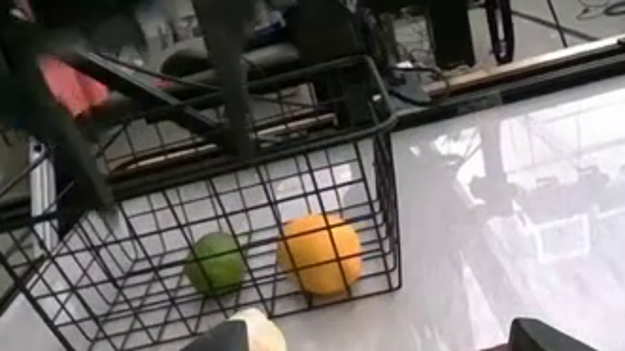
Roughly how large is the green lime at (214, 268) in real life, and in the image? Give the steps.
Real size ≈ 4.3 cm
Edge pixels: (204, 237), (222, 290)
Size in pixels = √((222 − 204)² + (290 − 237)²) = 56 px
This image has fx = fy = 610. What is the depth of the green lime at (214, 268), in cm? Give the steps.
Distance from the camera = focal length × real size ÷ size in pixels = 610 × 4.3 ÷ 56 = 46.8 cm
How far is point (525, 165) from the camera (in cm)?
54.1
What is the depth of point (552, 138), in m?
0.581
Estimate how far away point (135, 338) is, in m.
0.450
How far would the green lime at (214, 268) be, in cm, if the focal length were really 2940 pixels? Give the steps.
Distance from the camera = focal length × real size ÷ size in pixels = 2940 × 4.3 ÷ 56 = 225.8 cm
